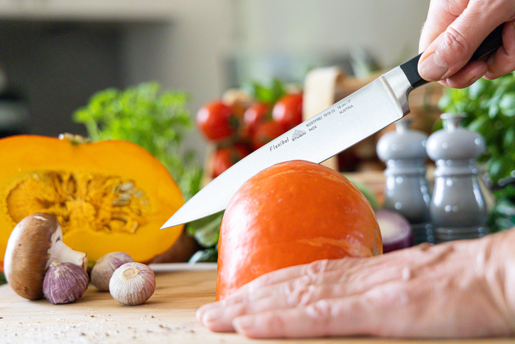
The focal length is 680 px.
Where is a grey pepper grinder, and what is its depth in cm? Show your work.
Position in the image: (457, 182)
Endpoints: (452, 113), (460, 238)
Apparent size = sqrt((460 - 452)**2 + (238 - 113)**2) = 125 px
True size ~ 10.9 cm
Depth = focal length * true size / apparent size = 680 * 10.9 / 125 = 59.3 cm
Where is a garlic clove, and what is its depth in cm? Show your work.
Position in the image: (64, 282)
Endpoints: (42, 290), (87, 274)
Apparent size = sqrt((87 - 42)**2 + (290 - 274)**2) = 48 px
True size ~ 3.5 cm
Depth = focal length * true size / apparent size = 680 * 3.5 / 48 = 49.6 cm
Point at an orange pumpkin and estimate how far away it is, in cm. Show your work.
Position in the image: (292, 223)
Endpoints: (219, 245), (366, 200)
Apparent size = sqrt((366 - 219)**2 + (245 - 200)**2) = 154 px
True size ~ 10.1 cm
Depth = focal length * true size / apparent size = 680 * 10.1 / 154 = 44.6 cm
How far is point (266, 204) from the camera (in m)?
0.450
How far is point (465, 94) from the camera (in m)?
0.683
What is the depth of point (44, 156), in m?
0.574
